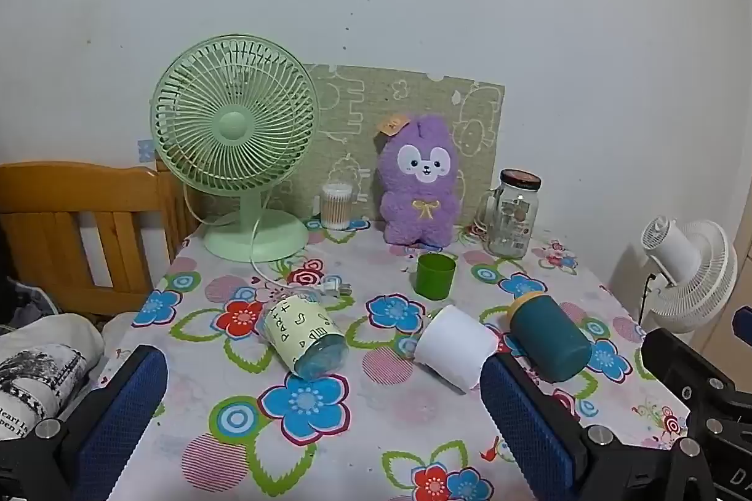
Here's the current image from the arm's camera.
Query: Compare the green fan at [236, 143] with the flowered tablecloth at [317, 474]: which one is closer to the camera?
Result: the flowered tablecloth
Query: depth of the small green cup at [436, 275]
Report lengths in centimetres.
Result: 47.1 cm
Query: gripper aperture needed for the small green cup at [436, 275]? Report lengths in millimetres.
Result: 51 mm
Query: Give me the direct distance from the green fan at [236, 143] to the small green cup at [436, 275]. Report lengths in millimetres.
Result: 301 mm
